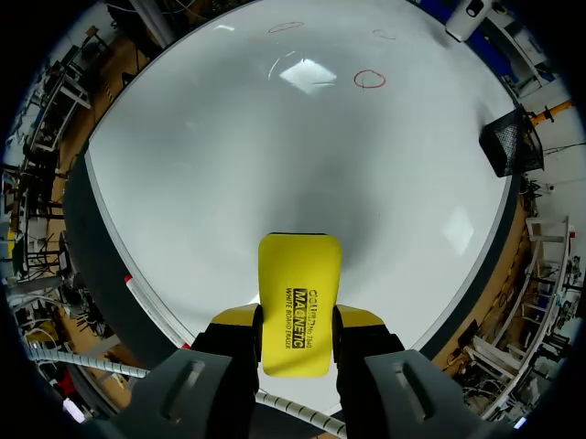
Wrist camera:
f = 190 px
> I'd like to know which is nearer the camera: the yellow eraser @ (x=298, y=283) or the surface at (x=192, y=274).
It's the yellow eraser @ (x=298, y=283).
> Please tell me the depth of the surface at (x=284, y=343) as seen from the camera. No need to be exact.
About 11 centimeters from the camera.
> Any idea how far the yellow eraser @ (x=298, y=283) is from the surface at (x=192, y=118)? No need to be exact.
approx 20 centimeters
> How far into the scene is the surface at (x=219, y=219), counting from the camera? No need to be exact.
Maybe 16 centimeters.
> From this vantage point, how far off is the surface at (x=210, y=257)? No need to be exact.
Its depth is about 16 centimeters.
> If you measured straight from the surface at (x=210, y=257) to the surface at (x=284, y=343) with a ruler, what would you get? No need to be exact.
approx 10 centimeters
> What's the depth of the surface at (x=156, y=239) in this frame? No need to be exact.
About 16 centimeters from the camera.
